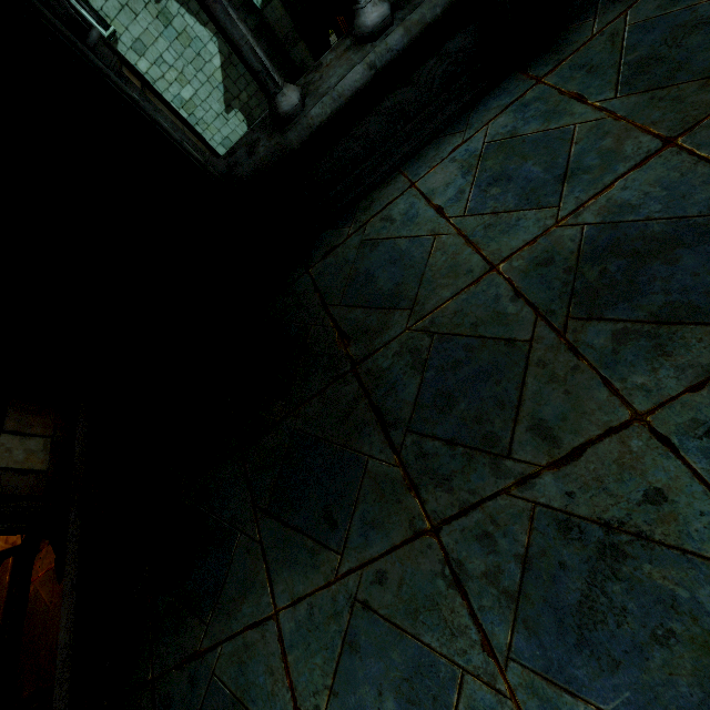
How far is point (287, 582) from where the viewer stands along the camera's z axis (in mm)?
2641

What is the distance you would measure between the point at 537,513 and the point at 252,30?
48.5 ft

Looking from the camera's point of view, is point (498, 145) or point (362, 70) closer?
point (362, 70)

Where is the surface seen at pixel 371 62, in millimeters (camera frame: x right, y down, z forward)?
(133, -2422, 2941)

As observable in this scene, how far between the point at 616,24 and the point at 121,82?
13.1 feet

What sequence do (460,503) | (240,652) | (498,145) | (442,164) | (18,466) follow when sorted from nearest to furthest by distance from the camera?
(460,503)
(240,652)
(498,145)
(442,164)
(18,466)

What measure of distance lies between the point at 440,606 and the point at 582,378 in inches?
63.4

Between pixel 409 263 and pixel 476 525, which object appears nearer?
pixel 476 525

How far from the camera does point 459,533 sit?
2197 mm

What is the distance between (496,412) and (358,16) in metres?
3.32

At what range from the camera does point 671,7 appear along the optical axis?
9.18ft

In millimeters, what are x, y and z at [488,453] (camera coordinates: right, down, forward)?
(859, 631, 2281)

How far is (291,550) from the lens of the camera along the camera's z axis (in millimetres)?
2723

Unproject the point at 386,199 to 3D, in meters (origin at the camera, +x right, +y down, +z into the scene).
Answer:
(0.32, -1.59, 3.62)

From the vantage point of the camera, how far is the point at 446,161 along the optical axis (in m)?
3.40

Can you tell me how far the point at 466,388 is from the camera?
8.21ft

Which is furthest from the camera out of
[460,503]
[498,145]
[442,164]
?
[442,164]

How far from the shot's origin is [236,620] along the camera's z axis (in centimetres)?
274

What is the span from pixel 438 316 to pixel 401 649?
2219 millimetres

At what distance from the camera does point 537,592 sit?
6.27 feet

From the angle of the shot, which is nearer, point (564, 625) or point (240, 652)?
point (564, 625)

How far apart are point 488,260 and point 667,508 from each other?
1891 mm

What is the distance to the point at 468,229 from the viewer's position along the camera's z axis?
2.99 metres
